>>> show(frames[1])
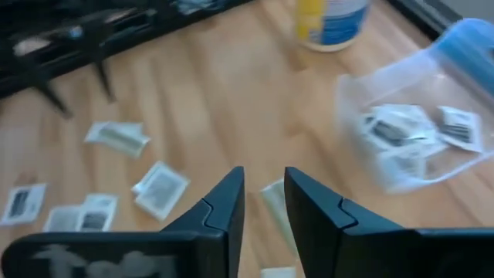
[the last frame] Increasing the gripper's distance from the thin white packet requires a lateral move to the right.
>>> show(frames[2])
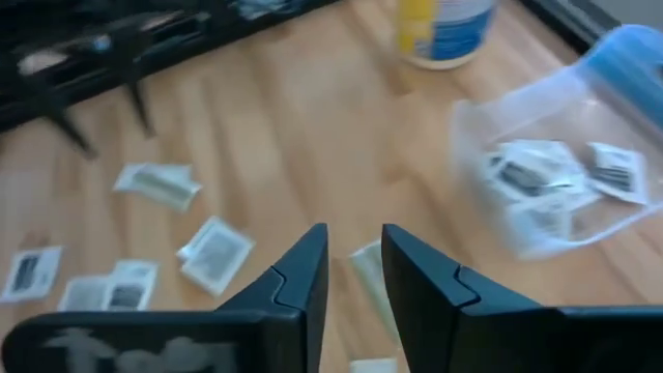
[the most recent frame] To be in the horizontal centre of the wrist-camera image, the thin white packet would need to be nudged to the right.
